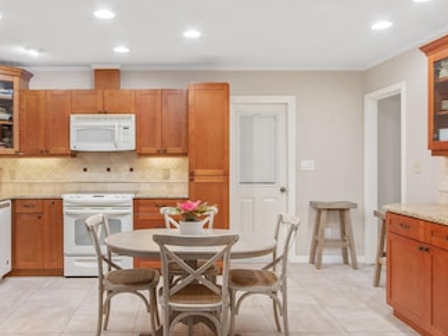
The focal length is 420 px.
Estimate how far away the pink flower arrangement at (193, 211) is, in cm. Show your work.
Edges: (175, 210), (217, 210)
True size ≈ 29.7 cm
Apparent size = 217 - 175 = 42 px
Depth = focal length * true size / apparent size = 420 * 29.7 / 42 = 297.0 cm
